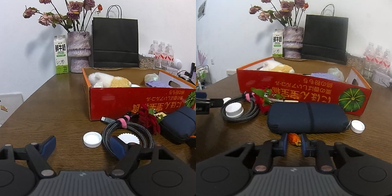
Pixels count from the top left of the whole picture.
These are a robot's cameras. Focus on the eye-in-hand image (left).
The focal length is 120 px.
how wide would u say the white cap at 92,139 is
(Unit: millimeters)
30 mm.
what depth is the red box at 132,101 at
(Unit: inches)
8.9 in.
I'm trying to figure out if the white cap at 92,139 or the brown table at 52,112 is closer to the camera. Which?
The white cap.
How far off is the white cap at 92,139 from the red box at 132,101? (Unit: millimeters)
110 mm.
